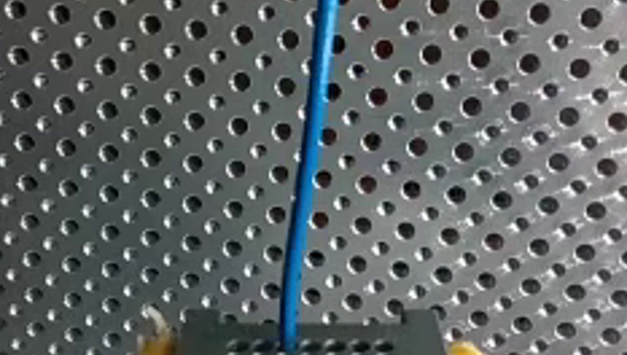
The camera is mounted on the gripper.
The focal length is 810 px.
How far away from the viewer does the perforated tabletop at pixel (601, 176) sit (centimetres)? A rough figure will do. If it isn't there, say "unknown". 35 cm
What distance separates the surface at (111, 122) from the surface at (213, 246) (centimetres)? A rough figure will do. 7 cm
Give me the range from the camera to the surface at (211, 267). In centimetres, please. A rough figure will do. 39 cm
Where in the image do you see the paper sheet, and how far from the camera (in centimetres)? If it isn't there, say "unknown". unknown
